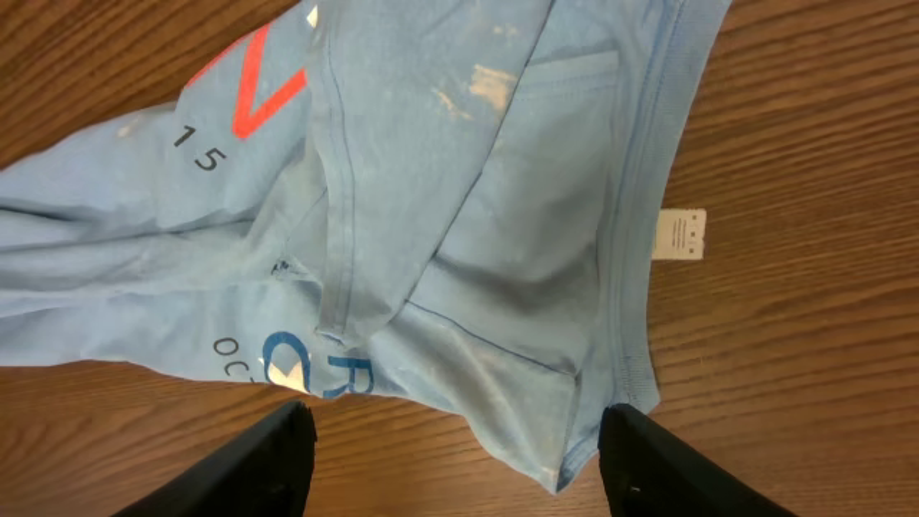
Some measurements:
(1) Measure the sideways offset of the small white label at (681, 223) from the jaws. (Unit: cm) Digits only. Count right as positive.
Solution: +11.3
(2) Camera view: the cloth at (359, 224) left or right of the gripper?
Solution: left
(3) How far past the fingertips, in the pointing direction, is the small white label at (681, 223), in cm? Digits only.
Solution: 14.9
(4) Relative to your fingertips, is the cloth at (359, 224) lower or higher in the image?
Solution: higher
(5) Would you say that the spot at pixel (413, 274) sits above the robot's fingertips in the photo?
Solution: yes
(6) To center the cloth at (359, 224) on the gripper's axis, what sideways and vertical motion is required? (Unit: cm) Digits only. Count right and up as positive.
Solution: [-5.4, -2.0]
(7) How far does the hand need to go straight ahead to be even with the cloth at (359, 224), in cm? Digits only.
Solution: 17.1
